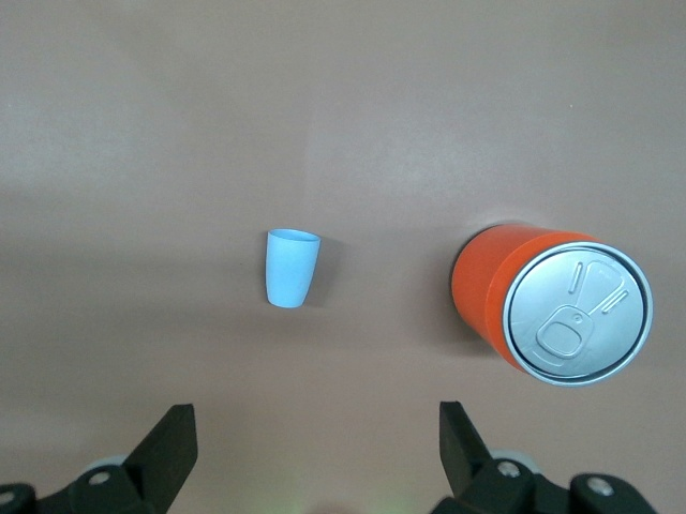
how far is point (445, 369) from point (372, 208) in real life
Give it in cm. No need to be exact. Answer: 29 cm.
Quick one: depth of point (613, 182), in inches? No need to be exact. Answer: 25 in.
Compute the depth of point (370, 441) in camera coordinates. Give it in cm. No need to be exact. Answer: 69 cm.
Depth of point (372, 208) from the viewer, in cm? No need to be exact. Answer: 64 cm.
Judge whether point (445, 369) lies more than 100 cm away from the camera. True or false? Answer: False.
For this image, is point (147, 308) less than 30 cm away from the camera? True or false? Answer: False.
